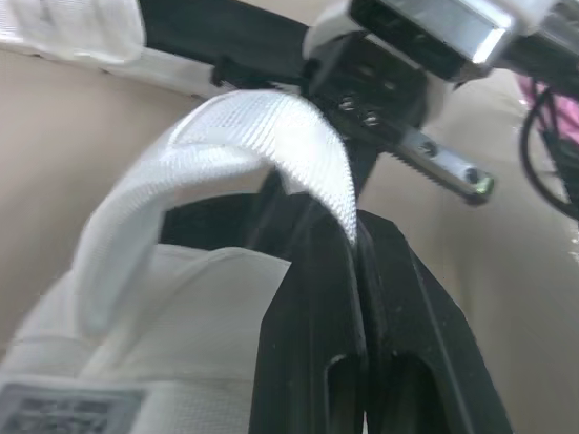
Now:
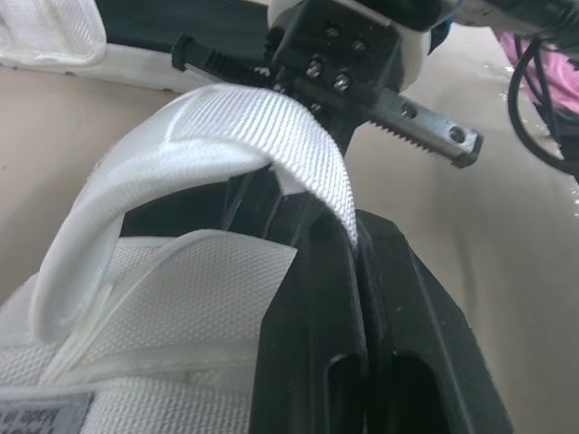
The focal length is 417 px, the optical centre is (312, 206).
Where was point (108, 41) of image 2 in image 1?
[146, 45]
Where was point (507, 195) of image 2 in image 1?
[510, 230]
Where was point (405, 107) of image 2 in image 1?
[426, 145]
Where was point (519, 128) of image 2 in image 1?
[529, 169]
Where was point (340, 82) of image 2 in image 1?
[370, 118]
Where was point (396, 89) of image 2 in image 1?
[419, 127]
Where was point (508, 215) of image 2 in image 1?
[509, 250]
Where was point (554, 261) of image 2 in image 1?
[549, 298]
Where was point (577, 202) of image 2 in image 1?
[574, 241]
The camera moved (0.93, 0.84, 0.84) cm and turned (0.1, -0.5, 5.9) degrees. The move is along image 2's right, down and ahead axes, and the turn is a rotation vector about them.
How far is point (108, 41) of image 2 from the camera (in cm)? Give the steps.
Match in image 1: (146, 45)
Lens distortion: small
Without the rotation = (146, 45) rotated by (-0.1, 0.5, -5.9) degrees = (135, 64)
Shift in x = 135 - 108 = 27 px
Pixels from centre = 135 - 312 = -177 px
Depth = (focal length * move right - pixels from centre * move ahead) / shift = (417 * 0.93 - (-177) * 0.84) / 27 = (387.81 - (-148.68)) / 27 = 536.49 / 27 = 19.9 cm
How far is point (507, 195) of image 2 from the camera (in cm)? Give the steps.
Match in image 1: (510, 230)
Lens distortion: small
Without the rotation = (510, 230) rotated by (-0.1, 0.5, -5.9) degrees = (516, 210)
Shift in y = 210 - 195 = 15 px
Pixels from centre = 210 - 206 = 4 px
Depth = (focal length * move down - pixels from centre * move ahead) / shift = (417 * 0.84 - 4 * 0.84) / 15 = (350.28 - 3.36) / 15 = 346.92 / 15 = 23.1 cm
